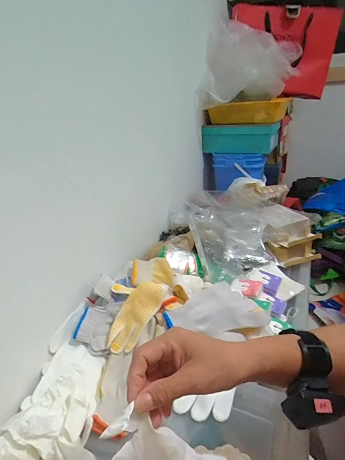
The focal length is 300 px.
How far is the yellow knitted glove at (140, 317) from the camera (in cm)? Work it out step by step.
Edge pixels: (157, 283), (112, 353)
Physical span ≈ 17.2 cm
Apparent span = √((157 − 112)² + (353 − 283)²) = 83 px
Depth = focal length × physical span ÷ apparent span = 300 × 17.2 ÷ 83 = 62.2 cm
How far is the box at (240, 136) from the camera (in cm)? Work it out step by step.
Edge pixels: (202, 141), (278, 138)
Physical span ≈ 35.0 cm
Apparent span = √((278 − 202)² + (141 − 138)²) = 76 px
Depth = focal length × physical span ÷ apparent span = 300 × 35.0 ÷ 76 = 138.2 cm
